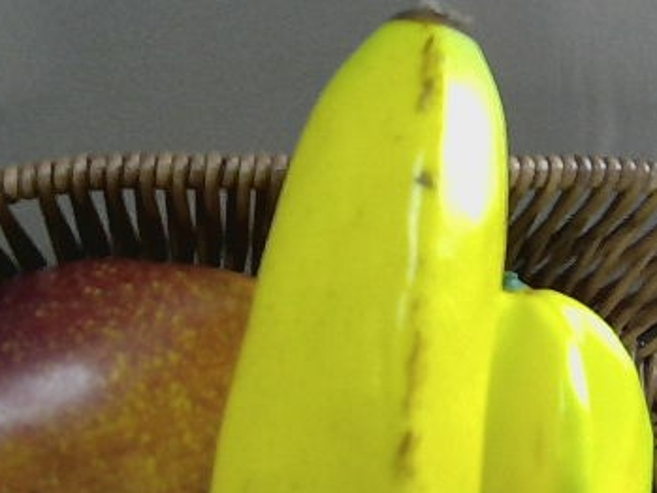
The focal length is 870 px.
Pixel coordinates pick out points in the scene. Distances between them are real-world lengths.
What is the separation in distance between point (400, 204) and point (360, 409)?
0.031m

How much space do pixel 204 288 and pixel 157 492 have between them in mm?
37

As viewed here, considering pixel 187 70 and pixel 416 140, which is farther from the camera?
pixel 187 70

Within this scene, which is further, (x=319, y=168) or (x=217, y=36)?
(x=217, y=36)

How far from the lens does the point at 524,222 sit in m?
0.194

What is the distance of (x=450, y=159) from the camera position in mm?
138

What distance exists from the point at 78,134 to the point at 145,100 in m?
0.018

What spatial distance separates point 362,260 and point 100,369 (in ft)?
0.165

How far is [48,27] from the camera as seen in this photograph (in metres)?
0.200

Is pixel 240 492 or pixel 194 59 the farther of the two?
pixel 194 59

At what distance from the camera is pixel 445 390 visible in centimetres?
13.2

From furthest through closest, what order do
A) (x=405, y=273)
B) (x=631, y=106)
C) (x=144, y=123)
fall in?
(x=631, y=106) → (x=144, y=123) → (x=405, y=273)

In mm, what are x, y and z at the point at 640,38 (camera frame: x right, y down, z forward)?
(81, -54, 226)

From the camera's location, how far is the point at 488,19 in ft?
0.717

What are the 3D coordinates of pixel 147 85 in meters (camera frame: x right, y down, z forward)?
(-0.044, -0.039, 0.206)

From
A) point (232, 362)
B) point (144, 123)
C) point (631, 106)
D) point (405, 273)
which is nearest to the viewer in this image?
point (405, 273)

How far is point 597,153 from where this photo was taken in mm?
228

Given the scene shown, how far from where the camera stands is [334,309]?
0.436 feet

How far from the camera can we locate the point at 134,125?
0.206m

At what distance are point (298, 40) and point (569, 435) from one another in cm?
11.1

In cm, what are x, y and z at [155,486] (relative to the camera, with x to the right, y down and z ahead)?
(-3.0, 4.1, 15.0)

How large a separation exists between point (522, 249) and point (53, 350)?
0.108m

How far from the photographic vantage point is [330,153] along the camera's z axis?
0.466ft
